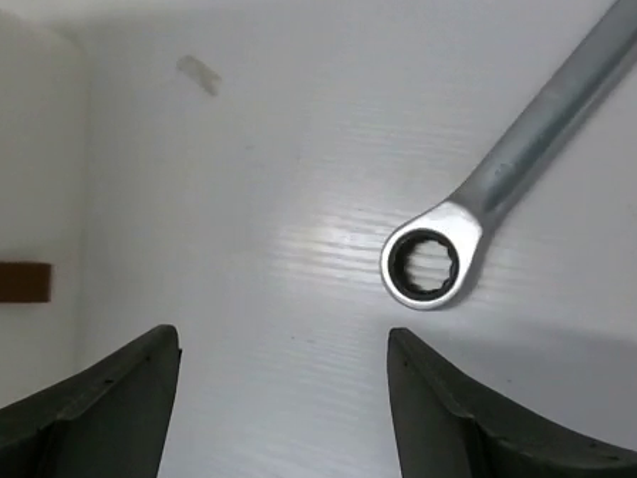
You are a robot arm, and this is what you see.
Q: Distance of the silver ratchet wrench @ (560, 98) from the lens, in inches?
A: 8.4
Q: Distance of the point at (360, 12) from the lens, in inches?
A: 9.9
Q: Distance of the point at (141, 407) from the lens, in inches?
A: 4.4
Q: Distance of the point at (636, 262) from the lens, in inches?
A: 8.0
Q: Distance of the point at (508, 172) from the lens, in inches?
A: 8.6
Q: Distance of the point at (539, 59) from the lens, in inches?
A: 8.7
